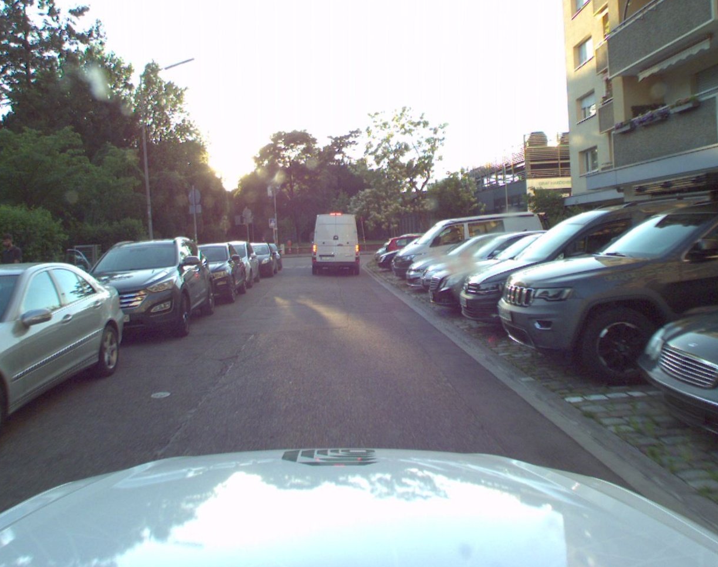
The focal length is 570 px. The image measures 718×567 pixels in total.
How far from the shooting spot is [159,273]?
9.14 m

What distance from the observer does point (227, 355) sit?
7672 millimetres

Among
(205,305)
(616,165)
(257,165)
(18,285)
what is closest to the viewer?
(18,285)

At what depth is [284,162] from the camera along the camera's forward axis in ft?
223

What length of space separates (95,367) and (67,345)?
101 centimetres

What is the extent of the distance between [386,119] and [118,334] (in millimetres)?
46192

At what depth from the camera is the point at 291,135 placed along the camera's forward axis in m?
70.0

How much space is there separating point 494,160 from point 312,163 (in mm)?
21852

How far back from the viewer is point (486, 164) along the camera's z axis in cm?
6252

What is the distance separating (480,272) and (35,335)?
622cm

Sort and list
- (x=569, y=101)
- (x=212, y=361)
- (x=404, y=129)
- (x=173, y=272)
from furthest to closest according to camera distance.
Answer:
(x=404, y=129) → (x=569, y=101) → (x=173, y=272) → (x=212, y=361)

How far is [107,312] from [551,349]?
5080 millimetres

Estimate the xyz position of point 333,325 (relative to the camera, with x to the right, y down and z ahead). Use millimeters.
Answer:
(-493, 688, 9856)

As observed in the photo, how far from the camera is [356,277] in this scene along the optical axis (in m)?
23.1

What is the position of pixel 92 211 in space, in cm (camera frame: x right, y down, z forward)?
(-1392, -371, 2832)

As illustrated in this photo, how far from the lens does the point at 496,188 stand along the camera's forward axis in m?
59.8

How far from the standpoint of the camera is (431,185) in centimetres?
6215

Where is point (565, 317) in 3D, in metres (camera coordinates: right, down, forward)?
(2.05, 0.31, 5.96)

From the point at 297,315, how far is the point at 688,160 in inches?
369

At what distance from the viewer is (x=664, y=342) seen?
460cm

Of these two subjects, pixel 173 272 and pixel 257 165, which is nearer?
pixel 173 272

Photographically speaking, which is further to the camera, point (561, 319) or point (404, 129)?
point (404, 129)

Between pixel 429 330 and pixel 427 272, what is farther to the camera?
pixel 427 272
